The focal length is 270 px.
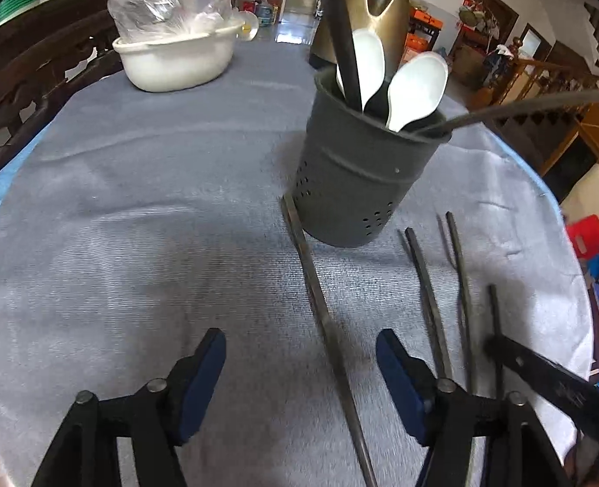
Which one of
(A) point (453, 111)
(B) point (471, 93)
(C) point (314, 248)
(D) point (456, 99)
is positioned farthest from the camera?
(B) point (471, 93)

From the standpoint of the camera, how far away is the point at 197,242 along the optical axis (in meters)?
0.169

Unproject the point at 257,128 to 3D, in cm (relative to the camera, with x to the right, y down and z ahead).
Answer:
(-4.2, -11.7, 25.1)

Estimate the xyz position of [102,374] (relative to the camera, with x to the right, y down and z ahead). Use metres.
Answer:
(-0.117, 0.074, 0.110)

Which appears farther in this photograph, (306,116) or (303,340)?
(306,116)

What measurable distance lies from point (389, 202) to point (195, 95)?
0.892ft

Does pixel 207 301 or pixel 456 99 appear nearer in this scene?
pixel 207 301

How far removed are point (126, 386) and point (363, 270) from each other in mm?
171

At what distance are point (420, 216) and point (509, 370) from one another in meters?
0.164

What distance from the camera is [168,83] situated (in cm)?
26.4

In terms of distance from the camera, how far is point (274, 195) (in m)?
0.203

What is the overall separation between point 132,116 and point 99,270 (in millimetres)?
201

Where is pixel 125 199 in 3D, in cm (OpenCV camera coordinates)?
(-13.9, -3.8, 17.8)

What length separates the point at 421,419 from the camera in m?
0.060

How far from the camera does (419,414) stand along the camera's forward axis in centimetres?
6.2

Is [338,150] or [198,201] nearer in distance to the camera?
[338,150]

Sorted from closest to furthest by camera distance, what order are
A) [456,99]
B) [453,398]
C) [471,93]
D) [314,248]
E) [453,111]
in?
[453,398] → [314,248] → [453,111] → [456,99] → [471,93]

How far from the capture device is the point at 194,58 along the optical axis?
247mm

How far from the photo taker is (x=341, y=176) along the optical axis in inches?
5.54

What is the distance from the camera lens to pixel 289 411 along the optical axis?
0.124 metres

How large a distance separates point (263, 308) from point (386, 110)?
146 millimetres

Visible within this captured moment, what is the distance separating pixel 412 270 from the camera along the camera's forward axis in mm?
188

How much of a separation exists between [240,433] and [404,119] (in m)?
0.198
